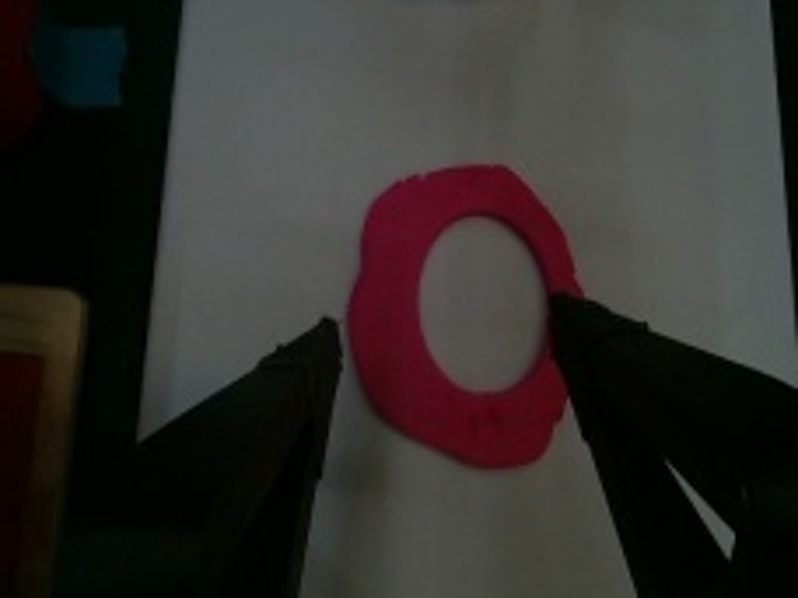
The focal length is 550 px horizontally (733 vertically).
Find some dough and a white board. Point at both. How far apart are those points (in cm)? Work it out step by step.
Dough: pixel (463, 417), depth ≈ 23.1 cm
White board: pixel (337, 5), depth ≈ 25.2 cm
Offset in the image plane ≈ 14.9 cm
Depth offset = 25.2 − 23.1 = 2.1 cm
Distance = √(offset in the image plane² + depth offset²) = √(14.9² + 2.1²) = 15.0 cm
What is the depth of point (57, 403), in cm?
19.4
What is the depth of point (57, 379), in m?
0.195
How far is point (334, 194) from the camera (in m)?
0.237
